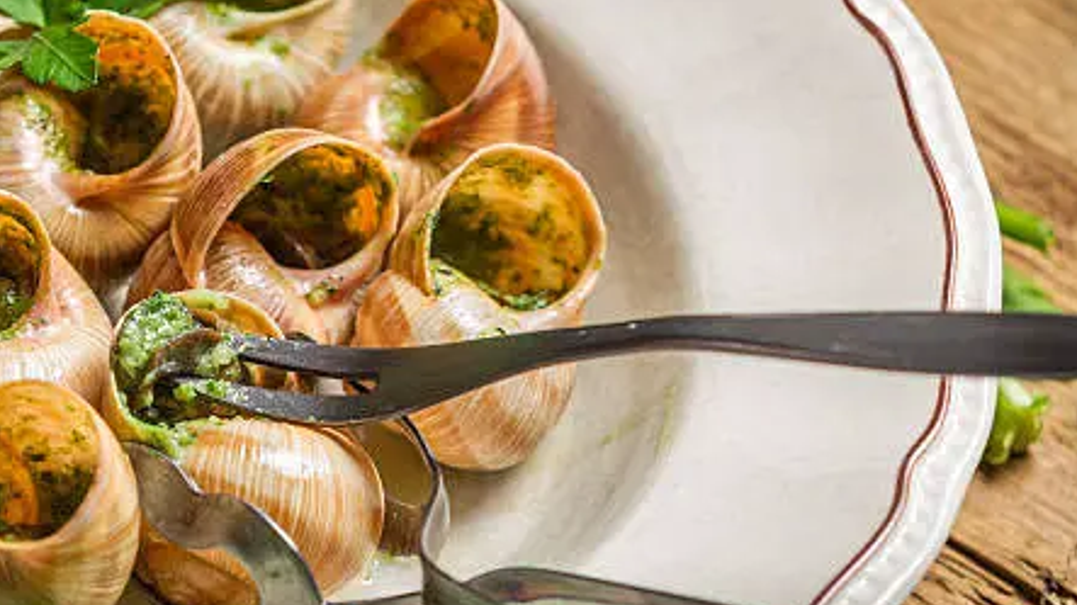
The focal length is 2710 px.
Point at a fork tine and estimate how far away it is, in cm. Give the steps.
Location: (295, 404)
Endpoints: (178, 385), (397, 416)
Size in the image = sqrt((397 - 178)^2 + (416 - 385)^2) = 221 px
Actual size ≈ 2.6 cm
Depth = focal length * actual size / size in the image = 2710 * 2.6 / 221 = 31.9 cm
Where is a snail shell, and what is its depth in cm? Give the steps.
Location: (258, 477)
Endpoints: (137, 309), (324, 594)
Size in the image = sqrt((324 - 137)^2 + (594 - 309)^2) = 341 px
Actual size ≈ 4.0 cm
Depth = focal length * actual size / size in the image = 2710 * 4.0 / 341 = 31.8 cm
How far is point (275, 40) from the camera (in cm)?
36.4
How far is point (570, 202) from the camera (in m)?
0.347
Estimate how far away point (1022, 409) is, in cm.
36.7
